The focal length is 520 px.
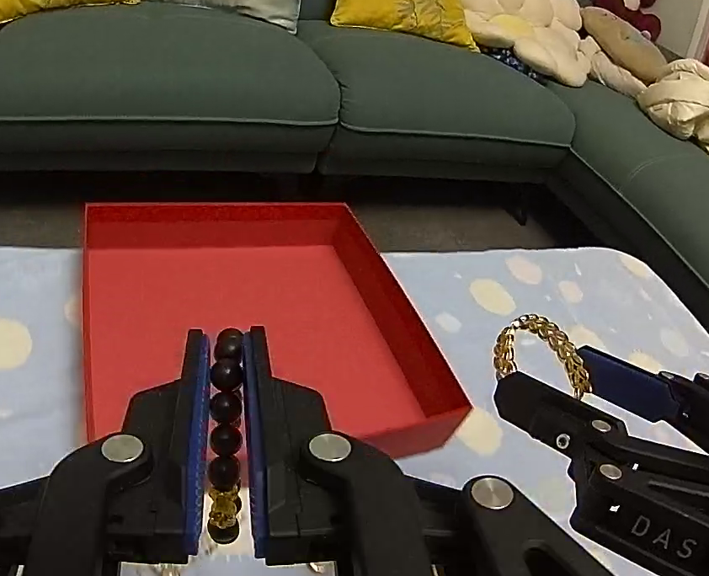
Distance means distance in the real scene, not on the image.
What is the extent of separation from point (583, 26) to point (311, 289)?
5.933ft

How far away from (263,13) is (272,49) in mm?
233

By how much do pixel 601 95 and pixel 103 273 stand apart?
1.506 metres

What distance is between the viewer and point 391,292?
421mm

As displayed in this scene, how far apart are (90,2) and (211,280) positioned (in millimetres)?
902

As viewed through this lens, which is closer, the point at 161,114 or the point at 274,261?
the point at 274,261

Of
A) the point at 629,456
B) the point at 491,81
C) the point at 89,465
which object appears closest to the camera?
the point at 89,465

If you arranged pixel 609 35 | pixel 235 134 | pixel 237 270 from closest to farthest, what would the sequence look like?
1. pixel 237 270
2. pixel 235 134
3. pixel 609 35

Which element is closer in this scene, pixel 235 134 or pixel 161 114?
pixel 161 114

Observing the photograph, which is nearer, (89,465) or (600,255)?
(89,465)

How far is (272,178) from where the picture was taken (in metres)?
1.283

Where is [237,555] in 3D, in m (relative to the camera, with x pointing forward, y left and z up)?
(0.268, 0.058, -0.156)

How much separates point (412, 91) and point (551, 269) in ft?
1.909

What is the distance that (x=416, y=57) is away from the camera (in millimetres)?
1117

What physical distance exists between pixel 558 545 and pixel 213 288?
1.275 feet

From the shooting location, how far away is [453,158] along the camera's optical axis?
1113mm

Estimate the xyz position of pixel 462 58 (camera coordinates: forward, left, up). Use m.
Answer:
(1.203, -0.294, 0.555)

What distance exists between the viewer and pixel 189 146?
87.0 centimetres

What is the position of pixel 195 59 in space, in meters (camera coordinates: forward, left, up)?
(0.855, 0.279, 0.417)

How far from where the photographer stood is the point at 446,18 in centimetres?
126.2

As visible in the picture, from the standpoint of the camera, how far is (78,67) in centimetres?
74.3

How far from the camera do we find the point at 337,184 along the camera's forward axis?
1.266 meters

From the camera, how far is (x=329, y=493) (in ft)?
0.253
